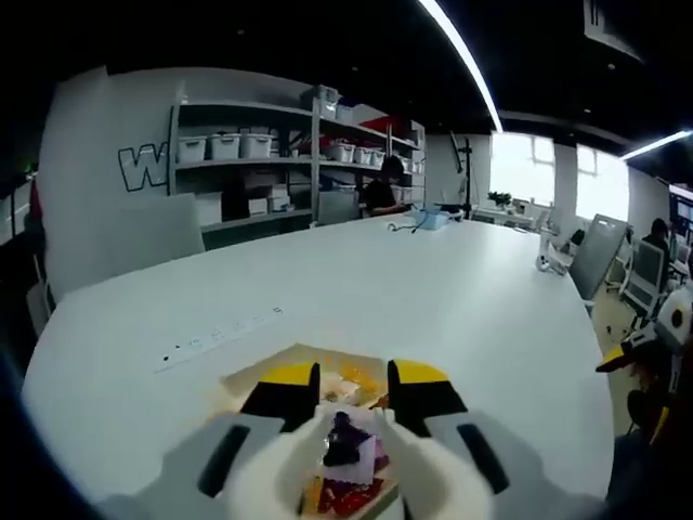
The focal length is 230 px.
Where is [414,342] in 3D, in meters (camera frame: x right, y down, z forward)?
(0.095, 0.123, 0.318)

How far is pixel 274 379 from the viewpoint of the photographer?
9.3 centimetres

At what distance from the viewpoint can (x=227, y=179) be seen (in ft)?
6.651

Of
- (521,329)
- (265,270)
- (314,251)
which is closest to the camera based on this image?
(521,329)

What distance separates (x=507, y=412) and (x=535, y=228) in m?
3.235

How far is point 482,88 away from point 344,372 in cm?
364.4

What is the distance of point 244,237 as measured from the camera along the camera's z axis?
7.992 ft

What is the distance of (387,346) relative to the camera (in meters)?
0.315

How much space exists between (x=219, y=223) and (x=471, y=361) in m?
1.977

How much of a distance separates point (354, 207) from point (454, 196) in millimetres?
3236

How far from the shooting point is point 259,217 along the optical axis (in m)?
2.058

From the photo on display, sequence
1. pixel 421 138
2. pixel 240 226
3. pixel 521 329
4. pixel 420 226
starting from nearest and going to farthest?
pixel 521 329 → pixel 420 226 → pixel 240 226 → pixel 421 138

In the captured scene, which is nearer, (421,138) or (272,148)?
(272,148)

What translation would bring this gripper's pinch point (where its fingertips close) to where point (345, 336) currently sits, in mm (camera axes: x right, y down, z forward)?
(-5, 65, 214)

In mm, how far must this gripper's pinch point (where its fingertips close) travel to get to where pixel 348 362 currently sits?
142

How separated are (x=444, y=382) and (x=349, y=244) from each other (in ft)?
2.620

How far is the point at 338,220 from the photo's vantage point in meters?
2.565

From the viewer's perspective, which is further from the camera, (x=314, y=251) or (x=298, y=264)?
(x=314, y=251)

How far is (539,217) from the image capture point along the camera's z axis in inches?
91.17

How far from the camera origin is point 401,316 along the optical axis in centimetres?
38.9

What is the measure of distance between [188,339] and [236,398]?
17.5 cm

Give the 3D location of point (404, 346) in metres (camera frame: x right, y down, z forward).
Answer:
(0.079, 0.125, 0.313)

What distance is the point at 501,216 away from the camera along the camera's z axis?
248.2 centimetres

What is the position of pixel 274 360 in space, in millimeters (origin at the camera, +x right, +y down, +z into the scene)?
(-89, 116, 240)

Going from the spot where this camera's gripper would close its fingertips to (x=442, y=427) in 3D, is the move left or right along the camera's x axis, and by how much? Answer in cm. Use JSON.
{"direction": "right", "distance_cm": 2.9}

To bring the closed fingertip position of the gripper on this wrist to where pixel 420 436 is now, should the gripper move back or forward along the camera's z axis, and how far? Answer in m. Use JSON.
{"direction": "back", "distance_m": 0.073}

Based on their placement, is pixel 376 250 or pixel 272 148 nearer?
pixel 376 250
